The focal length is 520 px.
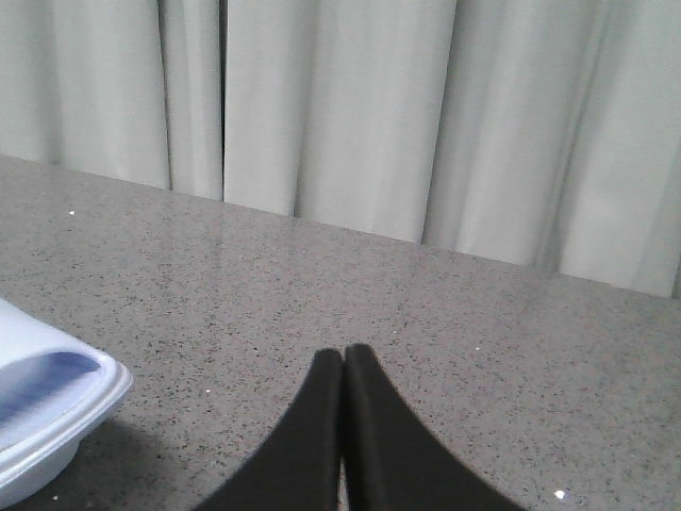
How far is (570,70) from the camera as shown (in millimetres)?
560

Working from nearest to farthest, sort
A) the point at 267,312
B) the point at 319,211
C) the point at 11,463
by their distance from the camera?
the point at 11,463
the point at 267,312
the point at 319,211

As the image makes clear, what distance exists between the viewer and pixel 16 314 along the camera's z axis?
0.273m

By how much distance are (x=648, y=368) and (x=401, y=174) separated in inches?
12.59

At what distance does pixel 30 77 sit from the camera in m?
0.678

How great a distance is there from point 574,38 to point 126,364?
0.526 metres

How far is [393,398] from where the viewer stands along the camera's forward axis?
0.089 m

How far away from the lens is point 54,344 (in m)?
0.250

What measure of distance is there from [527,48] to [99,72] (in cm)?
51.1

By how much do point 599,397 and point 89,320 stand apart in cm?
41.3

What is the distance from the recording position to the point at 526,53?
21.64 inches

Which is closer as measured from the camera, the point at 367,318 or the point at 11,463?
the point at 11,463

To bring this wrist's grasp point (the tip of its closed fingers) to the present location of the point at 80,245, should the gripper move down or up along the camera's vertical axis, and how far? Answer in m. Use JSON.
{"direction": "up", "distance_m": 0.031}

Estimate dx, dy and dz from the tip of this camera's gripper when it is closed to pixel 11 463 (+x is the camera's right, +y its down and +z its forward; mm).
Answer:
(-129, 52, 84)

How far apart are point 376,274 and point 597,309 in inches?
9.40

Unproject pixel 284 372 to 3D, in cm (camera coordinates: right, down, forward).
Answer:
(-4.6, 9.7, 39.6)

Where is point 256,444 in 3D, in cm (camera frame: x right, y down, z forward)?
(-5.5, 12.6, 33.0)

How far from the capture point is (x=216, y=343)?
0.417m

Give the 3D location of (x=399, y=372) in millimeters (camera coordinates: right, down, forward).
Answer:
(44, 102, 416)

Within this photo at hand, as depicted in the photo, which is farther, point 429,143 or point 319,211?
point 319,211

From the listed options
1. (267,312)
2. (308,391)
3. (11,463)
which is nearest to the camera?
(308,391)

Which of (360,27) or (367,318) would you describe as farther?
(360,27)

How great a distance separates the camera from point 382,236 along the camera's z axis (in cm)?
65.5

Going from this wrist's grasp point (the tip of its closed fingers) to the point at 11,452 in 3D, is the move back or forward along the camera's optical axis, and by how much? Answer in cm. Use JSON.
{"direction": "forward", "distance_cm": 8.3}

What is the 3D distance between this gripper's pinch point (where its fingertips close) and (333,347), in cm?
33.3

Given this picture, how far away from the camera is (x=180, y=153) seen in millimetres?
679

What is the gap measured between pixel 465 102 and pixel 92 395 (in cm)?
49.9
